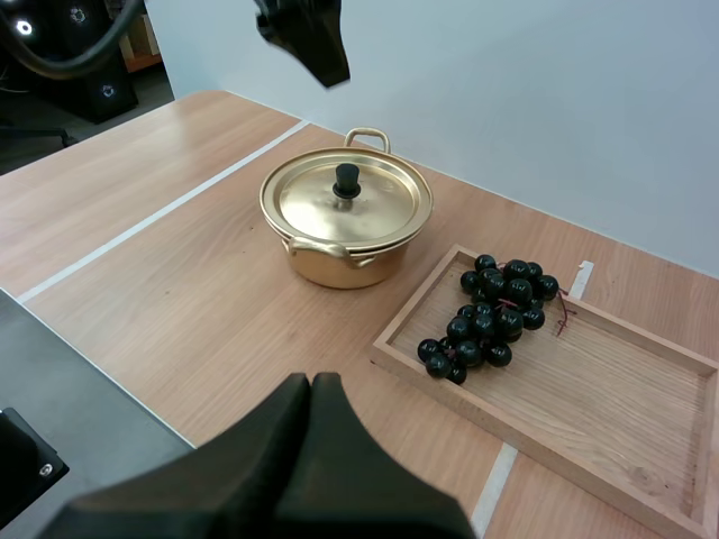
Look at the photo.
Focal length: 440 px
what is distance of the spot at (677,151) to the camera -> around 423 mm
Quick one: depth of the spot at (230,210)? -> around 522 mm
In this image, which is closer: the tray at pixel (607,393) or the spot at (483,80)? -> the tray at pixel (607,393)
